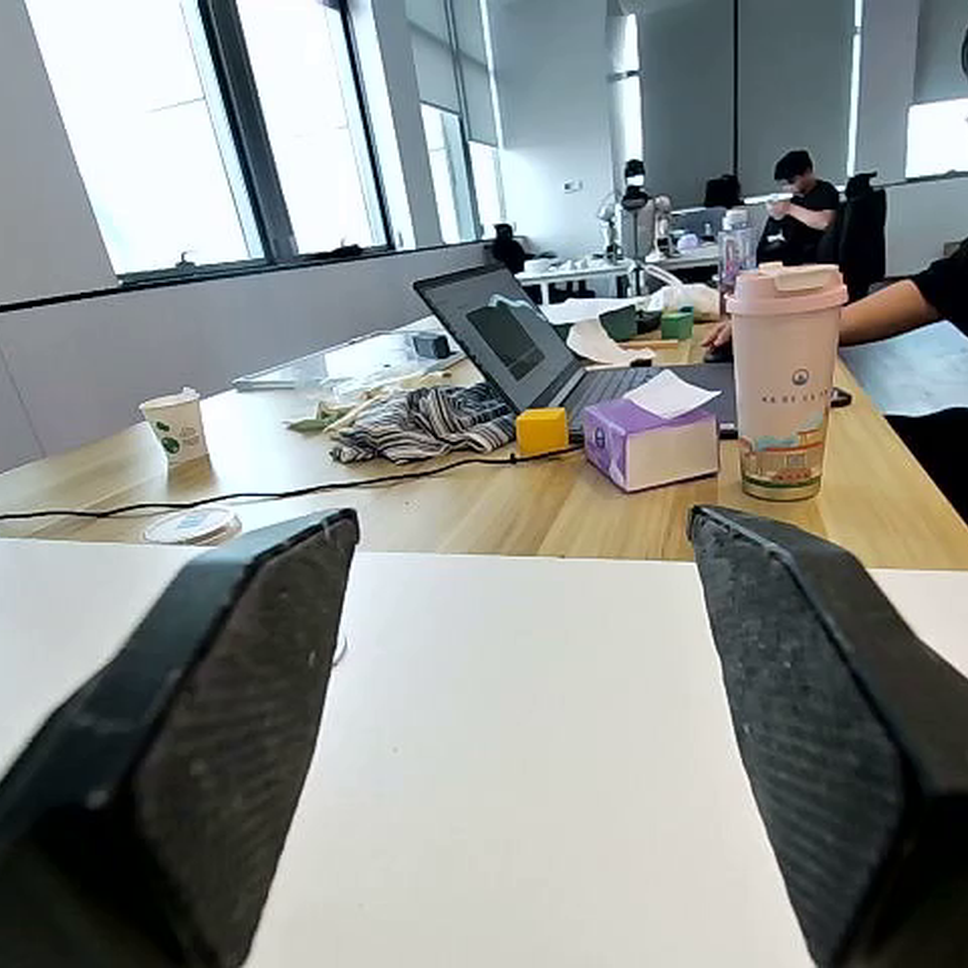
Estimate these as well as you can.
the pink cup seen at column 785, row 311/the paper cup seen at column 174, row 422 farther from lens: The paper cup.
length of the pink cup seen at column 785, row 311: 18.6 centimetres.
